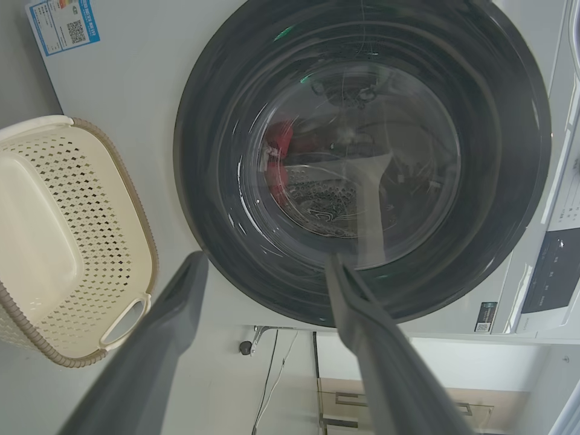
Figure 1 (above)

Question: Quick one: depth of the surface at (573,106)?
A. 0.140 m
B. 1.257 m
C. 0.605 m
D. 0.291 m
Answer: D

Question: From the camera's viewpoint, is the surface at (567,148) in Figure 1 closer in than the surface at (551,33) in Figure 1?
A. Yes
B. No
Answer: B

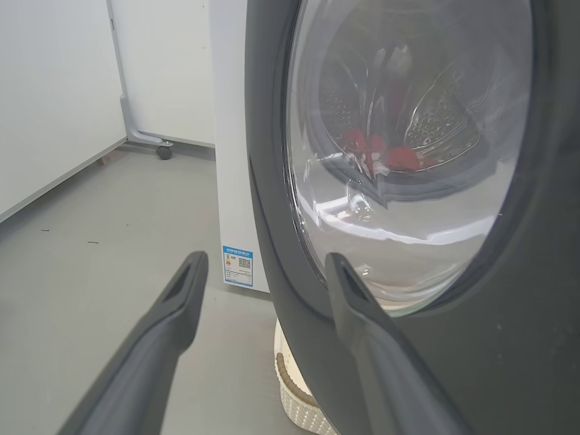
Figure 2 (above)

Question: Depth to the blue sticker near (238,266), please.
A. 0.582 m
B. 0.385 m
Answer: A

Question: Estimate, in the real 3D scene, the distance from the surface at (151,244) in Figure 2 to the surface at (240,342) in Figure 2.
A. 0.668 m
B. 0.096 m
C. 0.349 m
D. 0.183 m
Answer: C

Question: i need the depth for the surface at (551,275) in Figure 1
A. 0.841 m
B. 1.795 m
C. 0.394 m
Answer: C

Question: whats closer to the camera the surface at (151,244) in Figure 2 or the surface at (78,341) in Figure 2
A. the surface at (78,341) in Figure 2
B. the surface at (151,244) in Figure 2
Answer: A

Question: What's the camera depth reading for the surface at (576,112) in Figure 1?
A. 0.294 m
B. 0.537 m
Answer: A

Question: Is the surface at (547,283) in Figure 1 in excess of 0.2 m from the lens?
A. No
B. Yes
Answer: B

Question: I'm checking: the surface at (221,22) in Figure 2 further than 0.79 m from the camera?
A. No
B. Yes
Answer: A

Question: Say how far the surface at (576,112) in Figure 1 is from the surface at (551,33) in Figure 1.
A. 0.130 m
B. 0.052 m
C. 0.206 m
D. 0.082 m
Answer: D

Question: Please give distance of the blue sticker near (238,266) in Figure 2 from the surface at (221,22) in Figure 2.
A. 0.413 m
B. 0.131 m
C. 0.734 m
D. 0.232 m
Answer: A

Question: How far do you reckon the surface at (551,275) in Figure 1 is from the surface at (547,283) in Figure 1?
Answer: 0.012 m.

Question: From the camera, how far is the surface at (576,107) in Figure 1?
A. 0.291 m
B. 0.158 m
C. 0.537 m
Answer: A

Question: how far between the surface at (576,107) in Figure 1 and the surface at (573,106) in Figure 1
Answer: 0.003 m.

